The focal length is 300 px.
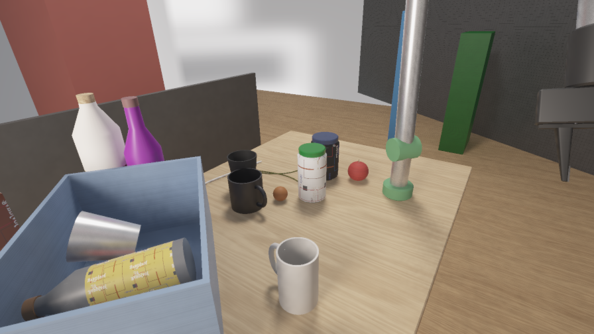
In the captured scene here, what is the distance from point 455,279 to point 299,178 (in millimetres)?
1277

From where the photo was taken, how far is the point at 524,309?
1409mm

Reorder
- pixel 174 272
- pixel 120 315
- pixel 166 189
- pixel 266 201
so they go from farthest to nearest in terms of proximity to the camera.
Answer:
pixel 266 201, pixel 166 189, pixel 174 272, pixel 120 315

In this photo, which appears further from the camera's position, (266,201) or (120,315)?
(266,201)

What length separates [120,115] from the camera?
2.967ft

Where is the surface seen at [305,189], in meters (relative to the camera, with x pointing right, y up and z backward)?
(0.023, -0.059, -0.777)

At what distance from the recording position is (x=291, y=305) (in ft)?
1.597

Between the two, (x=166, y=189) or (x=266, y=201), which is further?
(x=266, y=201)

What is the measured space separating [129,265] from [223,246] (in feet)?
0.841

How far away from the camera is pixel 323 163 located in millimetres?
754

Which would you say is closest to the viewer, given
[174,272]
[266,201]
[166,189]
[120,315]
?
[120,315]

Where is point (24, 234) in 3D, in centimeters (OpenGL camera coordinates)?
(-39.5, -9.9, -43.6)

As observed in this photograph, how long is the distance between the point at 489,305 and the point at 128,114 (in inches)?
66.56

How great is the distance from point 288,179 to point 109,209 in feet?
1.544

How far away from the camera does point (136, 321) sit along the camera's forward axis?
33.0cm

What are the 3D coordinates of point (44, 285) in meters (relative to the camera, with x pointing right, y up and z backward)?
(-0.390, -0.183, -0.464)

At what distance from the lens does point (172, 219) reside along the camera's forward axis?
0.700 m

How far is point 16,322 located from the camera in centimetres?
39.3

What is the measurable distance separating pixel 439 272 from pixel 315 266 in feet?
4.725

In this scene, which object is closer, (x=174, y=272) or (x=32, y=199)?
(x=174, y=272)

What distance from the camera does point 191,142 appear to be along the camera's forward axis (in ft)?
3.745

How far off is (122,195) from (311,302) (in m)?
0.453

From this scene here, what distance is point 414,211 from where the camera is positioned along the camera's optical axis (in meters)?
0.753
